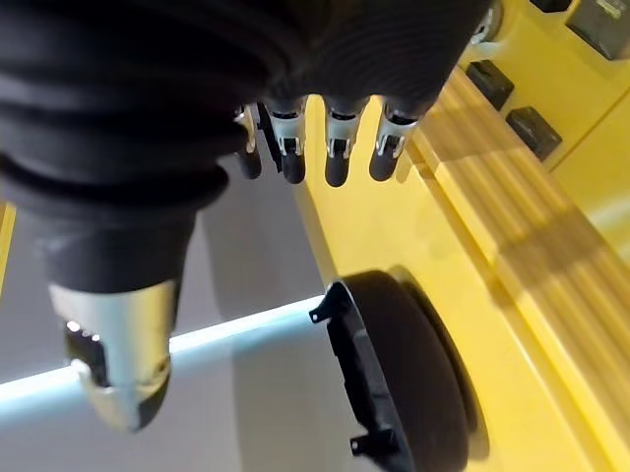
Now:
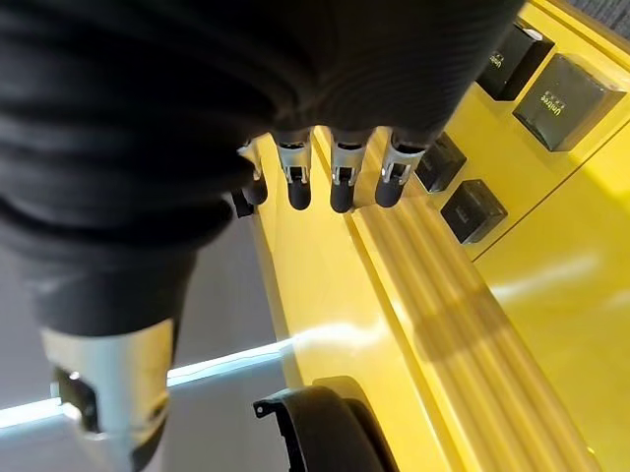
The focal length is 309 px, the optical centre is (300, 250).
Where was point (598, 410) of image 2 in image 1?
out of view
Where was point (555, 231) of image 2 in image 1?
[619, 152]
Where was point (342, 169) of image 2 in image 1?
moved
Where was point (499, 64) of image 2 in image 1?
out of view
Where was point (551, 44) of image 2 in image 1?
out of view
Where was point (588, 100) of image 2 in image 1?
out of view
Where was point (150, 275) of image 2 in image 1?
on the gripper
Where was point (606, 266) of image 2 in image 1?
out of view
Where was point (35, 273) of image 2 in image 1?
on the gripper
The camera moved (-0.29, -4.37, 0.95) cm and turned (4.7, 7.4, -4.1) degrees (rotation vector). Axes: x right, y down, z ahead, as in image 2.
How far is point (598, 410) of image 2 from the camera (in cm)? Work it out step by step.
Same point in image 1: out of view, so can't triangulate
Depth by eye: about 52.2 cm
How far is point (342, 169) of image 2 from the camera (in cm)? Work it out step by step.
Same point in image 1: it moved, so can't triangulate
Depth by eye: about 15.9 cm
